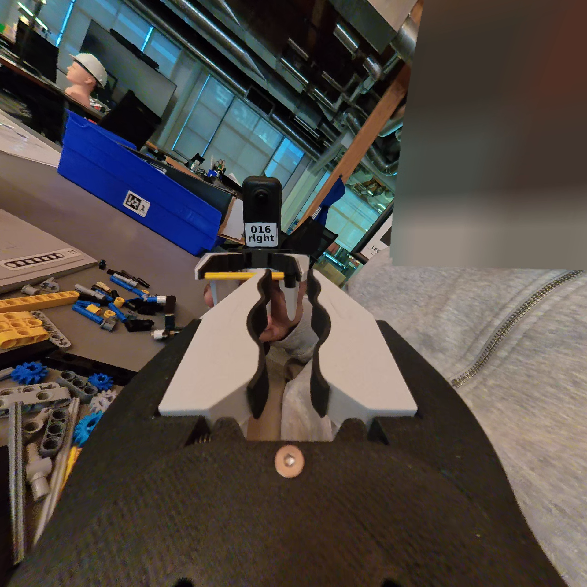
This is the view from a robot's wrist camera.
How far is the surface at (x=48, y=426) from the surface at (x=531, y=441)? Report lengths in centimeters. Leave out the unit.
24.7
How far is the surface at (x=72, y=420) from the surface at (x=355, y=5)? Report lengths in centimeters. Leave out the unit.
312.6
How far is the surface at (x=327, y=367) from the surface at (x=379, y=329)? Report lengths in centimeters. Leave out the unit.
2.7
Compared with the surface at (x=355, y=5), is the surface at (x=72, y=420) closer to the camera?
Yep
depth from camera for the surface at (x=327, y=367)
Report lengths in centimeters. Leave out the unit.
7.5
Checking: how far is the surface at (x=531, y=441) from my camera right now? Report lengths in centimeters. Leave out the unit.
13.2
